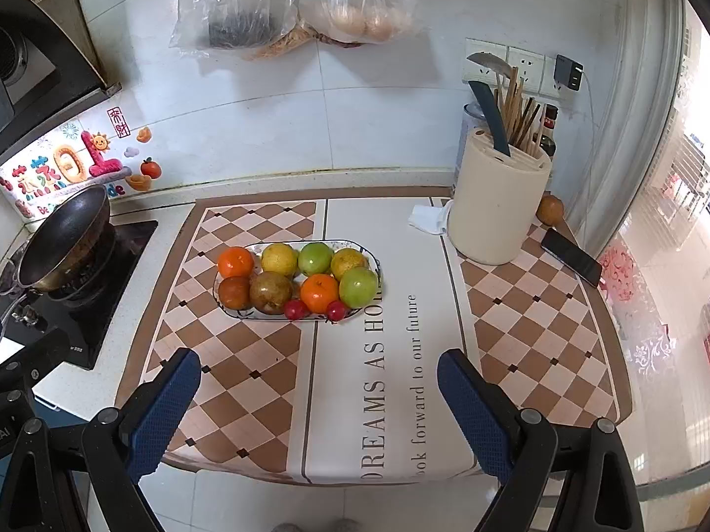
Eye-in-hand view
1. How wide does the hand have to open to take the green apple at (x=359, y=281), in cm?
5.3 cm.
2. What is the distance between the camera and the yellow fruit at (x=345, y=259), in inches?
18.0 in.
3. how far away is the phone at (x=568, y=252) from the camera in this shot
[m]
0.464 m.
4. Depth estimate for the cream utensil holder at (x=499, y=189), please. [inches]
14.9 in.
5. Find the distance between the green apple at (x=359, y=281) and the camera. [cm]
41.2 cm.
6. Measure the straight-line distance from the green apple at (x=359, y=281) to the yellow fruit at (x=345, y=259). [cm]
5.6 cm.
